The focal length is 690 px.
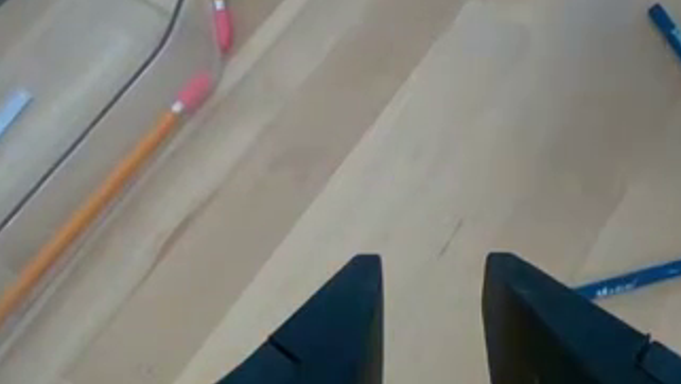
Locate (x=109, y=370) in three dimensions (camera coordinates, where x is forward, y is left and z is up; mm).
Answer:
(358, 118, -91)

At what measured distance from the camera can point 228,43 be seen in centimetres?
41.9

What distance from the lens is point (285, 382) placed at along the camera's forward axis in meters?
0.067

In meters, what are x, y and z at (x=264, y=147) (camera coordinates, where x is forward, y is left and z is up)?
(0.399, 0.044, 0.026)

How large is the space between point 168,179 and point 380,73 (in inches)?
5.48

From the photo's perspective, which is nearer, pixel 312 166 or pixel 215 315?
pixel 215 315

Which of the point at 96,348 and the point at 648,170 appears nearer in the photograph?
the point at 96,348

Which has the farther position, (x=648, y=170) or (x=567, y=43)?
(x=567, y=43)

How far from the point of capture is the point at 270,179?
0.392 meters

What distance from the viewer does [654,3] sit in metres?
0.427

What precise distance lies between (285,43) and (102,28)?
0.373 feet

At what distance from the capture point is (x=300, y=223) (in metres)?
0.383

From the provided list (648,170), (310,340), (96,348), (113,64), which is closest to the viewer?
(310,340)

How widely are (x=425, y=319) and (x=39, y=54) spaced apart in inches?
11.03

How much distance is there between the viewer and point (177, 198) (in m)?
0.389

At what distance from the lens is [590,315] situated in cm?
8.1

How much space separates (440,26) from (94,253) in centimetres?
24.3

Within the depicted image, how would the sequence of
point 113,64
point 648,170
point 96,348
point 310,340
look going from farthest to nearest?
point 113,64, point 648,170, point 96,348, point 310,340

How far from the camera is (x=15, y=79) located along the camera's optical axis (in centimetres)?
41.6

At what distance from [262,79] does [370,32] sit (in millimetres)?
73

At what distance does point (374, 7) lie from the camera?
0.430 m

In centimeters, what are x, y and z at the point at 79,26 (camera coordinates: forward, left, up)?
(42.8, 16.1, 10.3)
